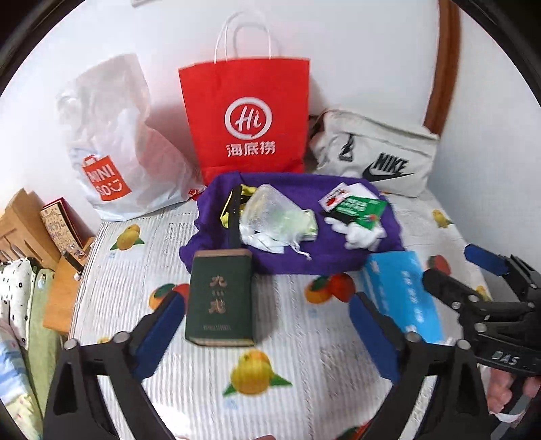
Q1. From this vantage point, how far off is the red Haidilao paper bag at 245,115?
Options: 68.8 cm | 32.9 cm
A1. 32.9 cm

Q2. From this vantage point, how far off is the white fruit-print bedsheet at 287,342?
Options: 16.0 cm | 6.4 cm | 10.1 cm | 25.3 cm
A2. 25.3 cm

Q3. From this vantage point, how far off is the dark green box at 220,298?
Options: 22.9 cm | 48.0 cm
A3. 22.9 cm

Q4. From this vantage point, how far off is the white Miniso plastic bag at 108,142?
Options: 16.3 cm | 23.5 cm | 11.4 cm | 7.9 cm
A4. 23.5 cm

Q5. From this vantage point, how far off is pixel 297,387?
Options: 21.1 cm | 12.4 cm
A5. 21.1 cm

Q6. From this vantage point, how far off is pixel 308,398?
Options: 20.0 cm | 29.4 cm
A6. 20.0 cm

